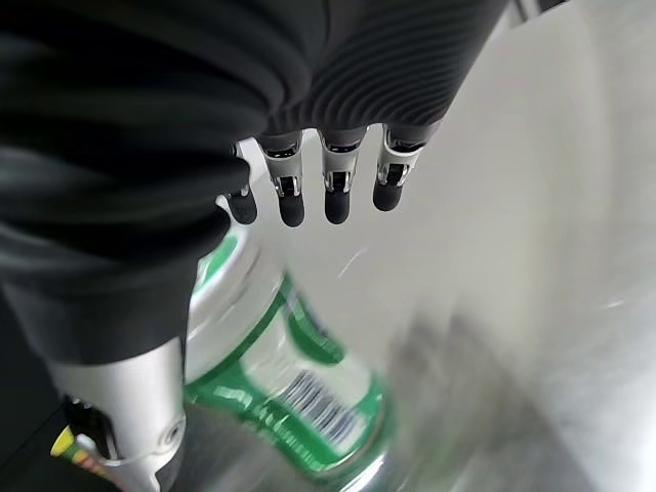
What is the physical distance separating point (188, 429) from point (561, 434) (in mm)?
181

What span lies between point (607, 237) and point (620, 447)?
89 mm

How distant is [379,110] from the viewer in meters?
0.079

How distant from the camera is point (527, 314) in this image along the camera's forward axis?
0.142 meters

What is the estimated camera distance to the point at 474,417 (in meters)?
0.128

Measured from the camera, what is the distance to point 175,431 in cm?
7.4

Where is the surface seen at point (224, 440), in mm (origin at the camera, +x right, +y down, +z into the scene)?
(-45, 93, 169)

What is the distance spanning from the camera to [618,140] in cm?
17.1

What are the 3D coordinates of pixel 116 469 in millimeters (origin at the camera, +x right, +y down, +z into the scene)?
(-42, 45, 70)

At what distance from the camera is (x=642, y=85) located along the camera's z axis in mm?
185

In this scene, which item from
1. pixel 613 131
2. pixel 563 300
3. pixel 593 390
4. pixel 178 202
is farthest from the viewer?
pixel 613 131

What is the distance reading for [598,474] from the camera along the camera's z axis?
0.101 m

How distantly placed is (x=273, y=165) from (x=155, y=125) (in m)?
0.085

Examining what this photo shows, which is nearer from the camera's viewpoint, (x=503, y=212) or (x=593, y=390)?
(x=593, y=390)

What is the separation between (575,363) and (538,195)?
94 millimetres

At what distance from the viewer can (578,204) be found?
0.160 m

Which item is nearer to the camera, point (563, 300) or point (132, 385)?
point (132, 385)

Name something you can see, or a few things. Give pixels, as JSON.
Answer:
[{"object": "can", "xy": [296, 379]}]
